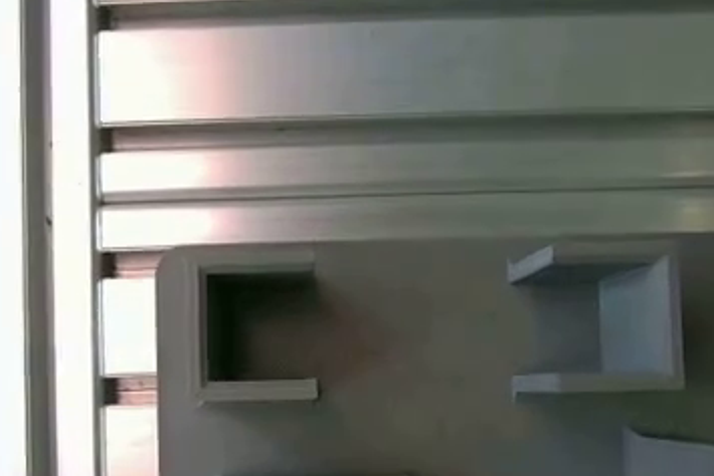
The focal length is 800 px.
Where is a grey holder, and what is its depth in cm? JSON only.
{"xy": [608, 312], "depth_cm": 23.6}
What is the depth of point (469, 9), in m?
0.255
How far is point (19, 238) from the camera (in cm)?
25.2
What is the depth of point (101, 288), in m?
0.253
